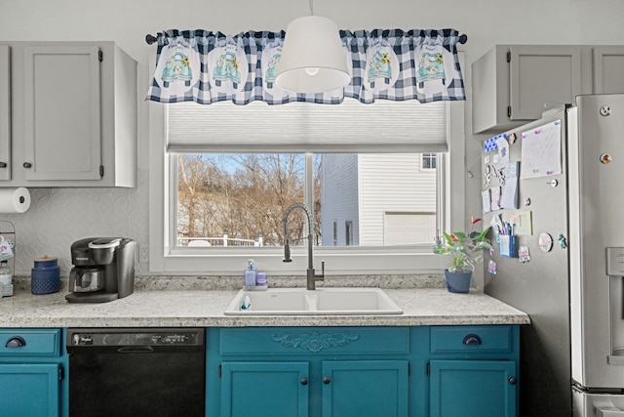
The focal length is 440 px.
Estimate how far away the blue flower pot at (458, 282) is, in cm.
242.8
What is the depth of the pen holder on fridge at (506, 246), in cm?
210.5
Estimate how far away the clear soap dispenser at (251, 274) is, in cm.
244.5
